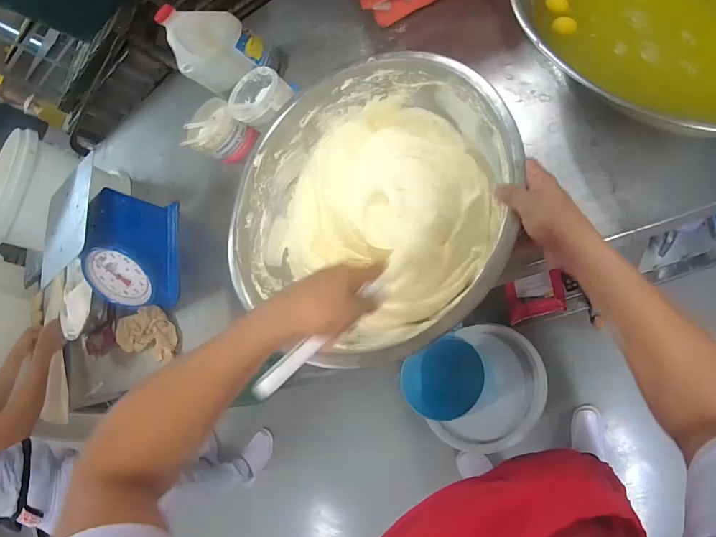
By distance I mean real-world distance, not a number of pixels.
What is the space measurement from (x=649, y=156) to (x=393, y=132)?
0.373 meters

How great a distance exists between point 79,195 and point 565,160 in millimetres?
844

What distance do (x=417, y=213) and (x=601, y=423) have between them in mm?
1047

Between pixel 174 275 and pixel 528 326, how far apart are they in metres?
0.955

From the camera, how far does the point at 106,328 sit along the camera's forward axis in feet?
3.229

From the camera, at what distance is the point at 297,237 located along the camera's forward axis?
2.187 feet

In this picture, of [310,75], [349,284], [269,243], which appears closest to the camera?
[349,284]

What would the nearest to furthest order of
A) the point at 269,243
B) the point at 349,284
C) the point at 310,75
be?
the point at 349,284
the point at 269,243
the point at 310,75

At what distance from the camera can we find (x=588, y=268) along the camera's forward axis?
1.139ft

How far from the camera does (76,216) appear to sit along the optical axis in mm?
710

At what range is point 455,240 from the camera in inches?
20.57

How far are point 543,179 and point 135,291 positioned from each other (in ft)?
2.669

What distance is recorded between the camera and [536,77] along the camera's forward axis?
60.3 centimetres

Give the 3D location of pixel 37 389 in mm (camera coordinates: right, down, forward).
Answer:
(-913, 327, 973)

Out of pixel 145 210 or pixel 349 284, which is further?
pixel 145 210

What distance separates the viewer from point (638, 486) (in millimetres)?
1100

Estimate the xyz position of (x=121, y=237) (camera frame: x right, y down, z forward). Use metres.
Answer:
(-0.487, -0.071, 0.816)

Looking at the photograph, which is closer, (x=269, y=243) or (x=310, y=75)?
(x=269, y=243)

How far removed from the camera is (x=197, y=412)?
31.4 centimetres

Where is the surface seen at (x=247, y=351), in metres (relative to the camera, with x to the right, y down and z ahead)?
(-0.092, 0.069, 0.355)

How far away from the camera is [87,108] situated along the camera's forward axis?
1237 mm

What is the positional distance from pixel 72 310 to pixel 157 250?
337 mm

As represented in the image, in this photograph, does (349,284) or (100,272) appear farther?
(100,272)
